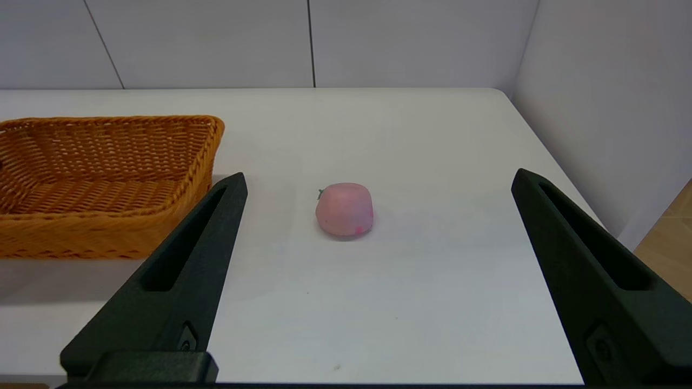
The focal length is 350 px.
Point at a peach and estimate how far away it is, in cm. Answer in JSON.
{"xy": [344, 209], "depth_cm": 38.1}
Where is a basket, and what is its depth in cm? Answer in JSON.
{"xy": [102, 183], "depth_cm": 47.9}
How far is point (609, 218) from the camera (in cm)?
43.0
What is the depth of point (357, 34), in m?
0.613
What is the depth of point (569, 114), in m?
0.502
